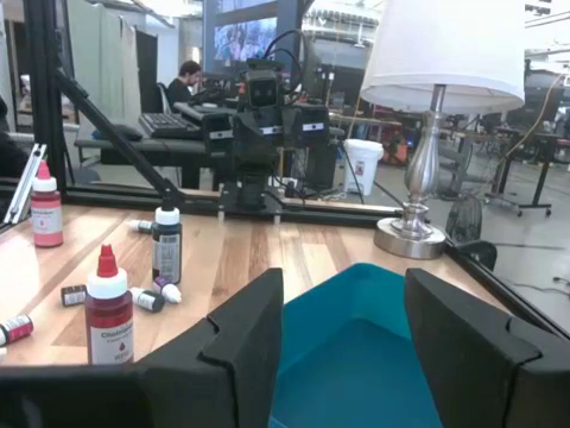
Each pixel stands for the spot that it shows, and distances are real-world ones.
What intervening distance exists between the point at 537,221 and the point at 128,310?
4811 millimetres

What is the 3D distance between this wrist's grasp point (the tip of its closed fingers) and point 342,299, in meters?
0.328

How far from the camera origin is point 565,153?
5.005 meters

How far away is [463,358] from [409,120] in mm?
6037

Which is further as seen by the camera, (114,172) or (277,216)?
(114,172)

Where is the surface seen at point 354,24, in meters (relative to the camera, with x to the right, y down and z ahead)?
(0.929, -2.521, 5.088)

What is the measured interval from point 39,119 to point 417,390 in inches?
27.98

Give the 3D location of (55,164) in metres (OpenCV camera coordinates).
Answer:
(-0.408, -0.088, 0.708)

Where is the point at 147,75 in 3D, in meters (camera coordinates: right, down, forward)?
(-1.724, -1.747, 4.973)

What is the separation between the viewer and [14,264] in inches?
19.78

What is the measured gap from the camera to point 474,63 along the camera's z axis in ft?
1.678

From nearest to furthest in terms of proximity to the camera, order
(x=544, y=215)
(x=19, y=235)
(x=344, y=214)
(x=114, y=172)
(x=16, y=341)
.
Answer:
(x=16, y=341)
(x=19, y=235)
(x=344, y=214)
(x=114, y=172)
(x=544, y=215)

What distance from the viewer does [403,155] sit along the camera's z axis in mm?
5871

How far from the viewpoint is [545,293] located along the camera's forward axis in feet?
8.170

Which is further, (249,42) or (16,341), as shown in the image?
(249,42)

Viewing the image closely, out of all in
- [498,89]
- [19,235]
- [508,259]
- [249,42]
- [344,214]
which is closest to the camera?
[498,89]

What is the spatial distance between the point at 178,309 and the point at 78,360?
11.3 centimetres

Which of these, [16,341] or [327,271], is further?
[327,271]

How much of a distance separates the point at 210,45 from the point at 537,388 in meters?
1.501

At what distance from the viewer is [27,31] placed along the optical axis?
63.5 centimetres

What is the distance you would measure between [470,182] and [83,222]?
526.7 cm

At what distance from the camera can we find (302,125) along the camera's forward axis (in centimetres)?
58.2

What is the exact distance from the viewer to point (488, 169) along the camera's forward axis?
200.06 inches

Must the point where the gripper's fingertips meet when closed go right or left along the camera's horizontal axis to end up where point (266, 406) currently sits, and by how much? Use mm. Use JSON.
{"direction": "left", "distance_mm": 21}

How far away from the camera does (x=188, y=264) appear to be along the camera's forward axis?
55.0cm

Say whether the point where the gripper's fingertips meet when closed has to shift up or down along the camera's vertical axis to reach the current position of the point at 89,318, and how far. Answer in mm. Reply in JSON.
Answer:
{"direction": "down", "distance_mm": 61}

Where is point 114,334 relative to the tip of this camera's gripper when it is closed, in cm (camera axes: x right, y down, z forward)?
(-14.9, 7.5, 19.9)
